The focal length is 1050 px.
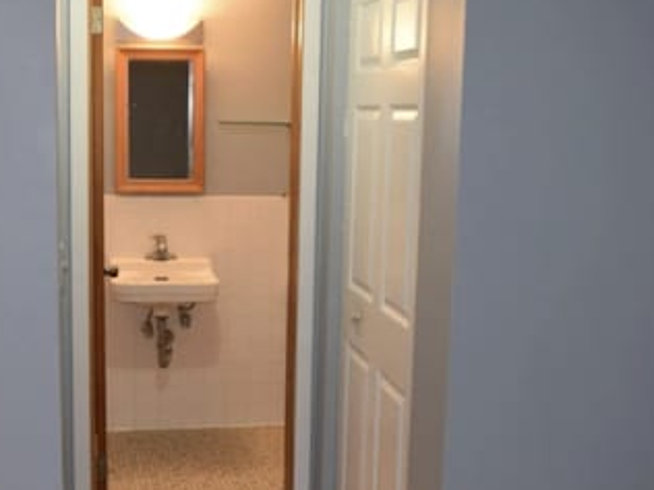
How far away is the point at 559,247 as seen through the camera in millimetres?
2569

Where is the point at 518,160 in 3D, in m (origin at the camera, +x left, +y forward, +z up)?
(-0.45, 2.51, 0.20)

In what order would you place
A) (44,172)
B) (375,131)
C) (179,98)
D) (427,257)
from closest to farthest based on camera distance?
(44,172)
(427,257)
(375,131)
(179,98)

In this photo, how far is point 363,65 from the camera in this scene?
11.1 feet

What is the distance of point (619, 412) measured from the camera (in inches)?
105

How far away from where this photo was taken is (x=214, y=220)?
16.2 feet

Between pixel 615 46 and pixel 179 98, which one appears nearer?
pixel 615 46

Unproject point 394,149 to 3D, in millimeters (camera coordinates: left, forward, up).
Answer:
(-192, 3054, 273)

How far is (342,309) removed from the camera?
3648 mm

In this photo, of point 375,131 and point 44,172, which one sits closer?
point 44,172

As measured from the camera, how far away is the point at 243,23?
4.84 metres

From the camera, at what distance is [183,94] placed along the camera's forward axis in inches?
189

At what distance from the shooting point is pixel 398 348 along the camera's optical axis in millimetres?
3019

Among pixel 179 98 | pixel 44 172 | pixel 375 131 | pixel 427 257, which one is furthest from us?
pixel 179 98

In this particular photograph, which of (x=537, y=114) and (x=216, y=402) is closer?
(x=537, y=114)

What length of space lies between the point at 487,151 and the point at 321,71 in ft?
4.08

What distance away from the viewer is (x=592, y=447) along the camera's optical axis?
8.73 ft

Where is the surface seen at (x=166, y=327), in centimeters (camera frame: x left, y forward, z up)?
(77, 496, -39)

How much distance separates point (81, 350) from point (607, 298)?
5.94ft

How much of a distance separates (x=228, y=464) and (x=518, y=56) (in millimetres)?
2735

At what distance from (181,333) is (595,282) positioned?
283cm

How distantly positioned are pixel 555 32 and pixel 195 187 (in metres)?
2.64

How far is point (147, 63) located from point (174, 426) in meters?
1.76
